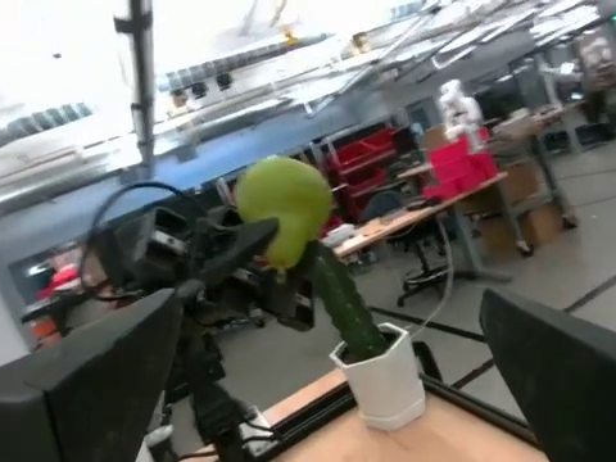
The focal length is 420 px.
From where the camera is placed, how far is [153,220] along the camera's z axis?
0.335m

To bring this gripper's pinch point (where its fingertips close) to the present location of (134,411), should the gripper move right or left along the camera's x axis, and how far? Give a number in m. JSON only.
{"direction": "left", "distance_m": 0.040}

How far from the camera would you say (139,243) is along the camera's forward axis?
12.46 inches

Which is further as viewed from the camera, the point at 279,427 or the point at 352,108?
the point at 352,108

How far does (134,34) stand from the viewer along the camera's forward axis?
203.0 cm

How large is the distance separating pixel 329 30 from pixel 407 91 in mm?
1273

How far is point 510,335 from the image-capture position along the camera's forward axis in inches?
3.77

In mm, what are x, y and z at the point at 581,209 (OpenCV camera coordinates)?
(2541, -196, 3952)

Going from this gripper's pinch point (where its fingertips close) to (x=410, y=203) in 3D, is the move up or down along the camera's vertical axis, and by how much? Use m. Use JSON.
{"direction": "up", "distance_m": 0.236}

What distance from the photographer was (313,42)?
15.153 ft

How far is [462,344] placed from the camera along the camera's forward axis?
255.3cm

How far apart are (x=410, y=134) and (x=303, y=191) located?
476.1cm

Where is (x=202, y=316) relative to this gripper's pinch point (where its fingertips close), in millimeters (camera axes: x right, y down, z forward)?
(-99, 56, 253)

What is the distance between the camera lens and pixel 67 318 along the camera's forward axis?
241.8cm

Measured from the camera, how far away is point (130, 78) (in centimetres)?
256.7

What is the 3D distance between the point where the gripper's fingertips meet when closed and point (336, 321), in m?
0.633

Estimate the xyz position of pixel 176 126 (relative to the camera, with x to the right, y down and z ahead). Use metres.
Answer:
(-1.501, -1.188, 4.660)

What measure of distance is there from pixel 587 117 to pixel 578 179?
3.292 ft

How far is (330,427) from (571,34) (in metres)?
5.868

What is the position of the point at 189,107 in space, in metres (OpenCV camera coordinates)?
(-1.344, -1.396, 4.628)

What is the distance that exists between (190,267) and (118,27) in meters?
2.113

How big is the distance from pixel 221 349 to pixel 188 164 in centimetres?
213.9

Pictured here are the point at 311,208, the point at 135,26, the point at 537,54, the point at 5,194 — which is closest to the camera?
the point at 311,208

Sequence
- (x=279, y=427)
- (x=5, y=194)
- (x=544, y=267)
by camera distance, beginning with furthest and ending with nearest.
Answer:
(x=5, y=194), (x=544, y=267), (x=279, y=427)

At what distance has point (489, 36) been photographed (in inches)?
198.95

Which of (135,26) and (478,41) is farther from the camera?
(478,41)

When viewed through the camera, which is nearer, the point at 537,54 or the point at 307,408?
the point at 307,408
